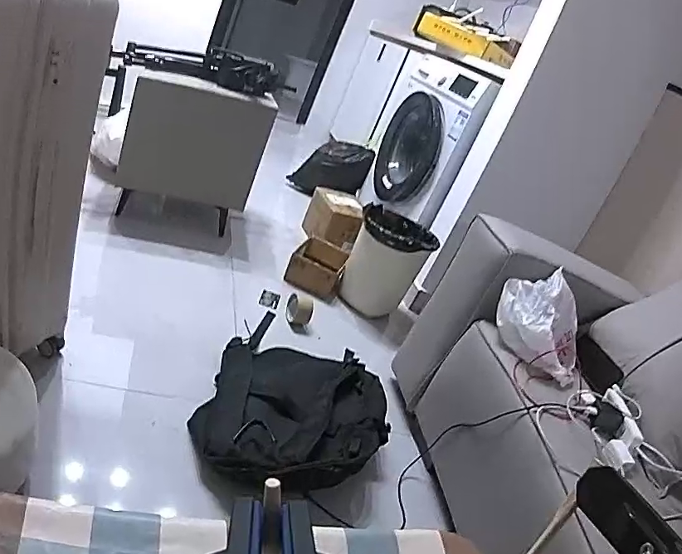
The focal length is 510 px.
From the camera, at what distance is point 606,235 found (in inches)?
65.37

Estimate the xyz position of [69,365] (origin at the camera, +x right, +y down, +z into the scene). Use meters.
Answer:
(-0.567, 0.168, 0.954)

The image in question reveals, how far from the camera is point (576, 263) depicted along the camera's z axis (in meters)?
1.166

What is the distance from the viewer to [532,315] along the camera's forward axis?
38.43 inches

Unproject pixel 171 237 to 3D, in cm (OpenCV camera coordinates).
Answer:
(-52.9, -13.8, 156.5)

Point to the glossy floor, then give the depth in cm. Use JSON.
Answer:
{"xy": [134, 291], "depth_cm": 126.0}

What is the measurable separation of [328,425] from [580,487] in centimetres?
88.2

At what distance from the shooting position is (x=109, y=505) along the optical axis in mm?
726

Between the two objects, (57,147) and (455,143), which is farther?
(455,143)

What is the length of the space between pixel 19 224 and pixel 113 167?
3.871 feet

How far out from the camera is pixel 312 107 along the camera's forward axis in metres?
3.274

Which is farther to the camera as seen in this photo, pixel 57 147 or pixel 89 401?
pixel 89 401

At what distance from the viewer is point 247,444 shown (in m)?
0.875

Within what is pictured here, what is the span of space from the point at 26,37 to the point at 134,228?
1026 mm

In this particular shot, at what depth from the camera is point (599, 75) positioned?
4.684 ft

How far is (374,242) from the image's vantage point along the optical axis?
4.910ft

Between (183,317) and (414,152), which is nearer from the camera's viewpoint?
(183,317)

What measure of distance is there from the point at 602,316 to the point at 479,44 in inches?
47.36
